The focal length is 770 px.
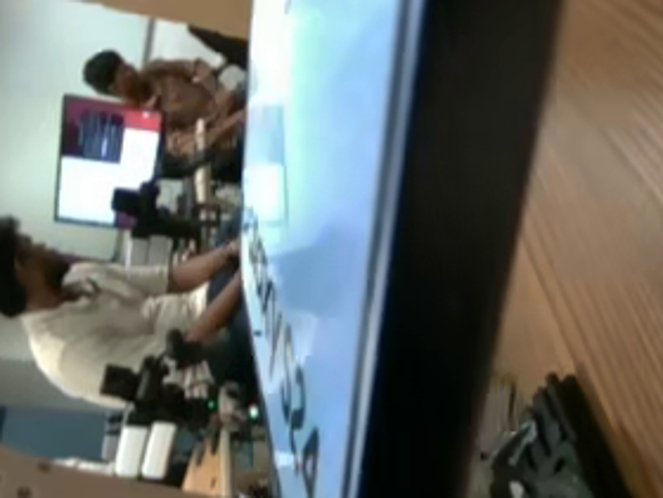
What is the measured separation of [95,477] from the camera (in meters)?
0.31

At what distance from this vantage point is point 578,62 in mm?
547

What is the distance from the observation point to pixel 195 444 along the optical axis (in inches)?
75.98

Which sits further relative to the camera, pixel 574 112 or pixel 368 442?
pixel 574 112

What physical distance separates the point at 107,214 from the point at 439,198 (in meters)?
3.57

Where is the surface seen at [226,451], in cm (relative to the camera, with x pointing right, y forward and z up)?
(-24.6, 178.7, -47.1)

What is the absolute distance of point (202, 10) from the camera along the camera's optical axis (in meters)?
0.71

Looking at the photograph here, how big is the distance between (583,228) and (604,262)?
0.110 feet

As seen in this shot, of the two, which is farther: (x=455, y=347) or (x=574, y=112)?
(x=574, y=112)

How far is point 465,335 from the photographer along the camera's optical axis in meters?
0.05

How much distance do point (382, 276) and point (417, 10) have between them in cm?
1.6

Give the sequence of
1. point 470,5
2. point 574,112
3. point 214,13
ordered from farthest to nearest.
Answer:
point 214,13, point 574,112, point 470,5

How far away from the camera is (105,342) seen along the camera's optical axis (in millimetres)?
1951

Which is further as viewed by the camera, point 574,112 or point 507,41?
point 574,112

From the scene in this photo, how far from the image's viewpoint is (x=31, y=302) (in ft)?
6.40

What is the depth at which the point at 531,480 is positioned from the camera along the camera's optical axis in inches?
19.14

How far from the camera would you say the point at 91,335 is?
76.85 inches

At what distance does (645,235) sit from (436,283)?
0.44 metres

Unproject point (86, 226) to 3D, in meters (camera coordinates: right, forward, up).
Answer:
(-1.147, 3.580, 0.105)

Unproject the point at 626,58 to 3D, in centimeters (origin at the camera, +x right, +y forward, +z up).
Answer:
(19.0, 49.6, 12.3)

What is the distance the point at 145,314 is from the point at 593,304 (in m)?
1.75

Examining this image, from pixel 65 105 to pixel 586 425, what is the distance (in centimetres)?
324.7

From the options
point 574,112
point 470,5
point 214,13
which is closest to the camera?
point 470,5
